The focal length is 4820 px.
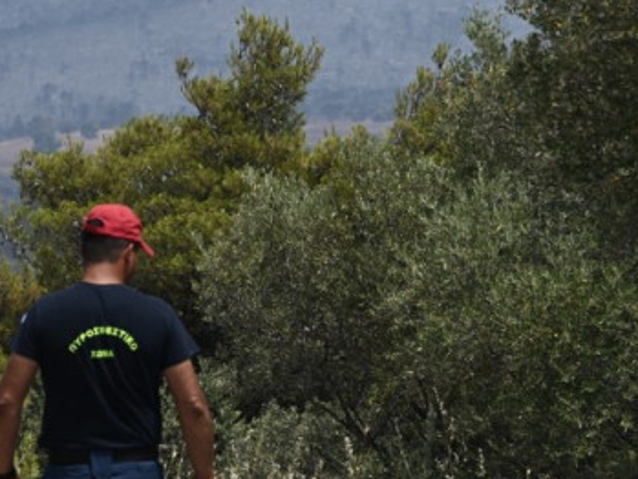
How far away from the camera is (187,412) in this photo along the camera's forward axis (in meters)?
15.4

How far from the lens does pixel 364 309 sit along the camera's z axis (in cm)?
5564

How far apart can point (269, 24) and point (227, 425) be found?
23.5 m

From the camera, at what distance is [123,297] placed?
15.5 m

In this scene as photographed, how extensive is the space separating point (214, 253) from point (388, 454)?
32.5 feet

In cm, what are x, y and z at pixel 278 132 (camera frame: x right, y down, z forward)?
(-65, -174, 7836)

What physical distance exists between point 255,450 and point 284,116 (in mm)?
30863

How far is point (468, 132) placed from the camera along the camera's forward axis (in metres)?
47.3

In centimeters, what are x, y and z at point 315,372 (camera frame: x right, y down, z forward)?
(-4, 154, 5611)

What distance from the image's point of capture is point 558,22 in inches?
1133

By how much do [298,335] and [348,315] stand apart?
2.68 ft

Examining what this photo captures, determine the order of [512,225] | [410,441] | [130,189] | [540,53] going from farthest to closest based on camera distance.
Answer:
1. [130,189]
2. [410,441]
3. [512,225]
4. [540,53]

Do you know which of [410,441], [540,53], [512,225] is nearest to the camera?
[540,53]

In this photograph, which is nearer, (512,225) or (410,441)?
(512,225)

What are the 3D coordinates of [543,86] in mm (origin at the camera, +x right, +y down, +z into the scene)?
(1373, -933, 29467)

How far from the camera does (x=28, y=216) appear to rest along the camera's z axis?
7963 centimetres

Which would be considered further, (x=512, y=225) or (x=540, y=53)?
(x=512, y=225)

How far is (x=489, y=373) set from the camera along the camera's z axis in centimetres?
3671

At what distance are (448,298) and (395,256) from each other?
412 inches

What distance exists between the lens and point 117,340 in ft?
50.4

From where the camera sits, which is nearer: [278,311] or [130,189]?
[278,311]

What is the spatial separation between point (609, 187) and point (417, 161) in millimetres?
27938

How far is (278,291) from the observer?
189 ft
